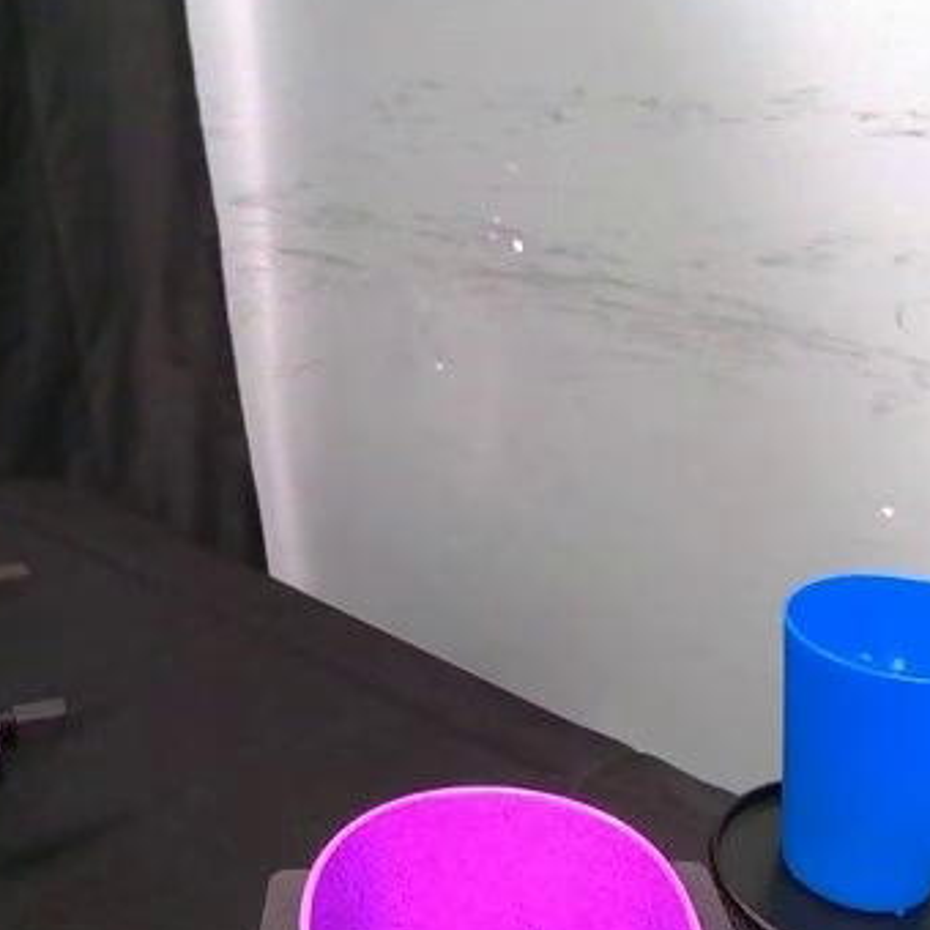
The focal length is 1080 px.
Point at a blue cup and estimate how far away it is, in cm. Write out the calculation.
Position in the image: (920, 649)
Edge pixels: (805, 884), (929, 580)
Span in the image = √((929 − 805)² + (884 − 580)²) = 328 px
Physical span ≈ 9.5 cm
Depth = focal length × physical span / span in the image = 1080 × 9.5 / 328 = 31.3 cm
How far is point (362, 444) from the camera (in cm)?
106.2
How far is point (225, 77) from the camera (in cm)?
99.6
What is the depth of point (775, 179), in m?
0.695
